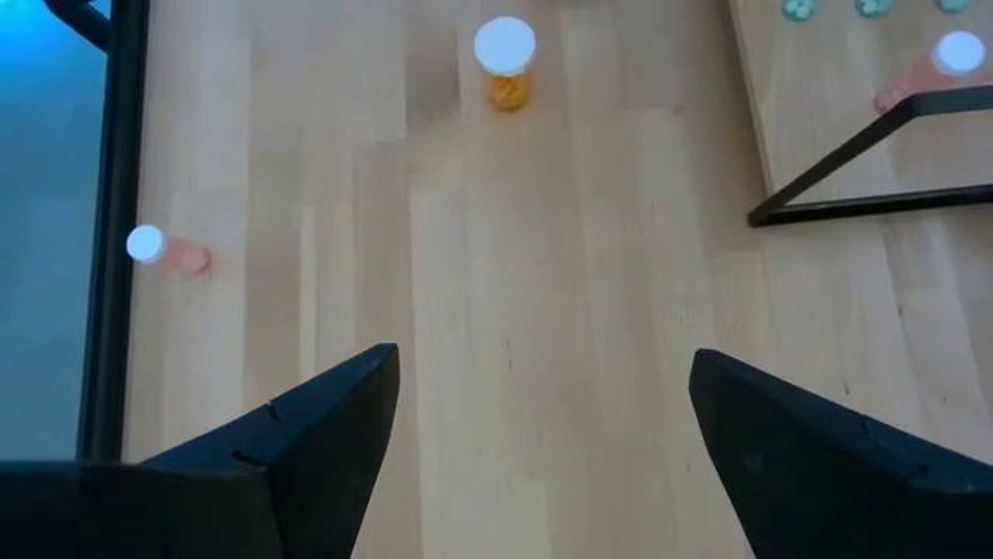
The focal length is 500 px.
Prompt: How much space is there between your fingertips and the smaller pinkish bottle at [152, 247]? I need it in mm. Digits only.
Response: 368

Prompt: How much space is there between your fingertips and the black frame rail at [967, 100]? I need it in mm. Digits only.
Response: 255

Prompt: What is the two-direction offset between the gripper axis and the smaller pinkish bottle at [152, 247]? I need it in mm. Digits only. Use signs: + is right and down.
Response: (-264, 43)

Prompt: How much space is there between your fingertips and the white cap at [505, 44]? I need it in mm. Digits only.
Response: 323

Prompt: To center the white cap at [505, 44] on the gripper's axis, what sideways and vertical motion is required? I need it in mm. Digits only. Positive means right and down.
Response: (-8, -96)

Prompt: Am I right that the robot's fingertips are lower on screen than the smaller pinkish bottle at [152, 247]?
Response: yes

